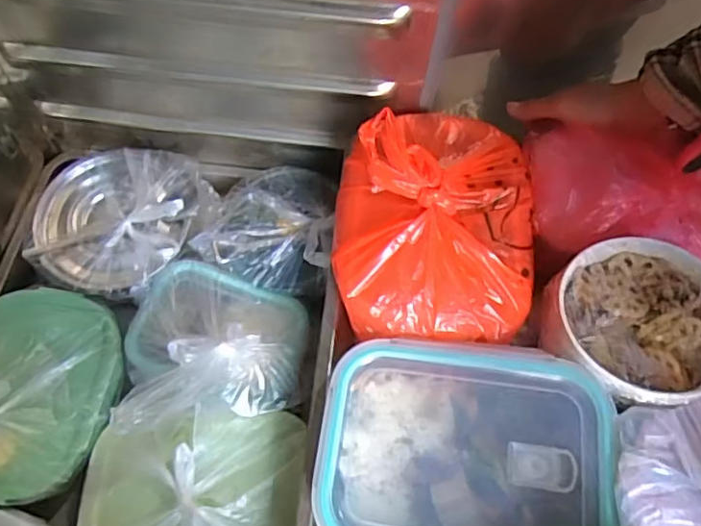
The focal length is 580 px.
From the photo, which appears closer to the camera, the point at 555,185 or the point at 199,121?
the point at 555,185

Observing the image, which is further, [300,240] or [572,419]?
[300,240]

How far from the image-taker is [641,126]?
494 mm

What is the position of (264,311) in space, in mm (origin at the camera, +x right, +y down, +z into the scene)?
(-85, 47, 575)

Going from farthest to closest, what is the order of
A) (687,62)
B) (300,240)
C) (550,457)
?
(300,240) → (687,62) → (550,457)

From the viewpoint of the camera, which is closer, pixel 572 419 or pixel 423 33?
pixel 572 419

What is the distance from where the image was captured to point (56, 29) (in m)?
0.508

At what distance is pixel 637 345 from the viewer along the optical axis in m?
0.426

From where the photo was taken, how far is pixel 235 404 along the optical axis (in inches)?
19.73

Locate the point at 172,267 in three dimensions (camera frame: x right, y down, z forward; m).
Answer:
(-0.183, 0.005, 0.591)

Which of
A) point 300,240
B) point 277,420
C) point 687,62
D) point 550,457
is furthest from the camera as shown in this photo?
point 300,240

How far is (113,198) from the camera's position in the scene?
595mm

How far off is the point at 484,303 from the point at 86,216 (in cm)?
40.7

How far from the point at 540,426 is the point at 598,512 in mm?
61

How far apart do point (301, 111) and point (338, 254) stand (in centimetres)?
18.5

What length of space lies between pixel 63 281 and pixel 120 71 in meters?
0.210

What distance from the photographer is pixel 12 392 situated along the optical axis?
1.620ft

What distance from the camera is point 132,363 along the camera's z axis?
1.791 feet

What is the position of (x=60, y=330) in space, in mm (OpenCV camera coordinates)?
(-272, 63, 539)

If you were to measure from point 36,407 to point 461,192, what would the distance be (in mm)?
406

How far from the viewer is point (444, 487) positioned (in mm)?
414

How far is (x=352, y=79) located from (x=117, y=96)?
0.245m

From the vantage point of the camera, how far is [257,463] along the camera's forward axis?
49.6 centimetres
